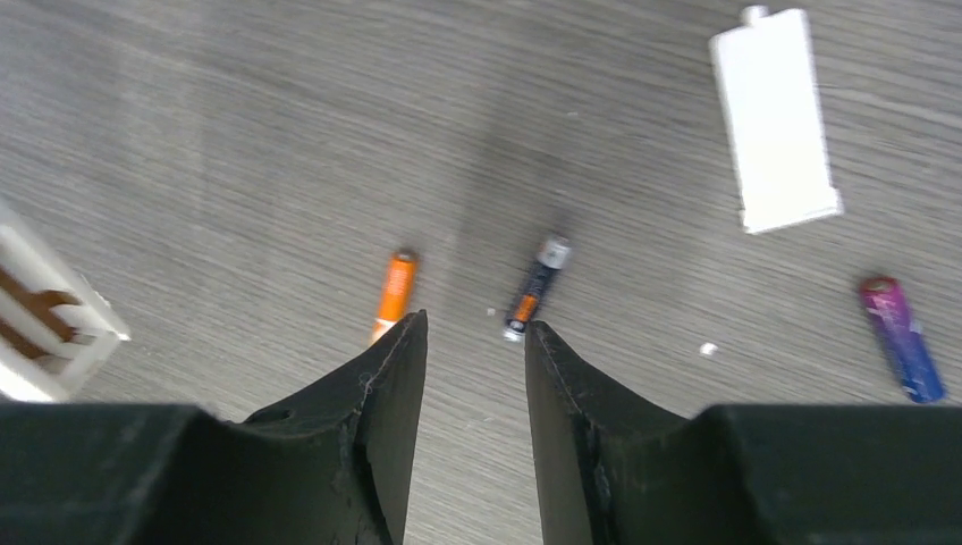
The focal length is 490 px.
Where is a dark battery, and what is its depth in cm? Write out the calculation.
Pixel: (549, 263)
Opposite edges: (506, 338), (563, 238)
Apparent span = sqrt((563 - 506)**2 + (338 - 238)**2) = 115 px
Real span ~ 4.3 cm
Distance = focal length * real span / apparent span = 490 * 4.3 / 115 = 18.3 cm
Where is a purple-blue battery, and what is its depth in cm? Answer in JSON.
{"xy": [883, 298], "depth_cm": 15.2}
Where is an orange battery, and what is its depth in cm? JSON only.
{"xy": [398, 284], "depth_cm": 19.1}
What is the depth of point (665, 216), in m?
0.166
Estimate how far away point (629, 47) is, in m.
0.152
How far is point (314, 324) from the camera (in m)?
0.214
